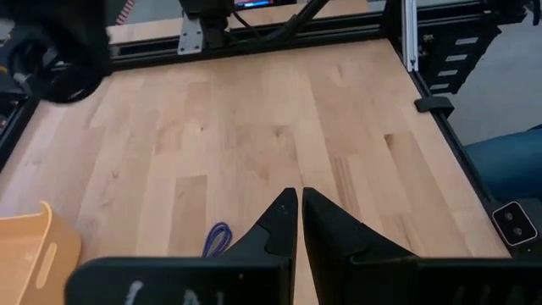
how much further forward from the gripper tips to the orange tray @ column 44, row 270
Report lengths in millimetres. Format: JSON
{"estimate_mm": 133}
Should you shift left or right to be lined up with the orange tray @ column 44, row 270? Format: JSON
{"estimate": "left"}
